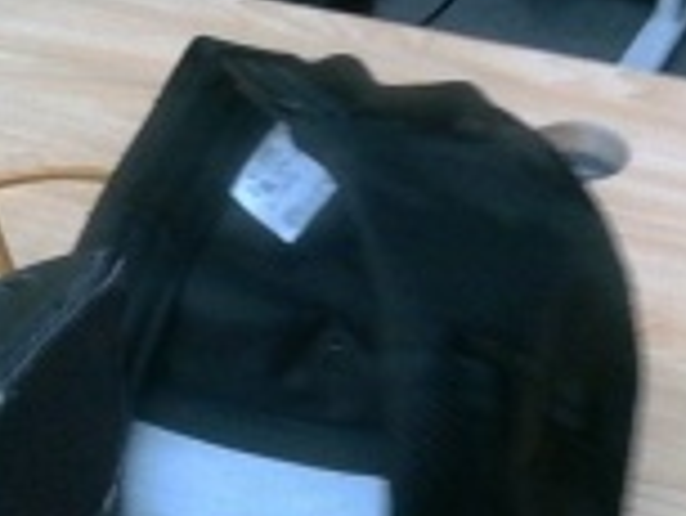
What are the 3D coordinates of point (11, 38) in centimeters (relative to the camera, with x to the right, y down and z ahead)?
(-19.5, -13.0, 58.1)

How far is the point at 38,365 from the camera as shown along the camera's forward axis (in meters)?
0.07

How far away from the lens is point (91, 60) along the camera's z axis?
55.4cm

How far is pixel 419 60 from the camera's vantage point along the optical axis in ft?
1.75

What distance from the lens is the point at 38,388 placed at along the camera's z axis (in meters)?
0.07

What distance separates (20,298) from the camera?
84 millimetres

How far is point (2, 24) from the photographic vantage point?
0.59 m

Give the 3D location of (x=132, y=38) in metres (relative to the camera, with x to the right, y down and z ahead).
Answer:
(-0.122, -0.128, 0.573)

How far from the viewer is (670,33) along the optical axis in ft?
5.59

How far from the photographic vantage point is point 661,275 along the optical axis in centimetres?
39.1

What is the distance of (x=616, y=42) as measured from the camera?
176.2 centimetres
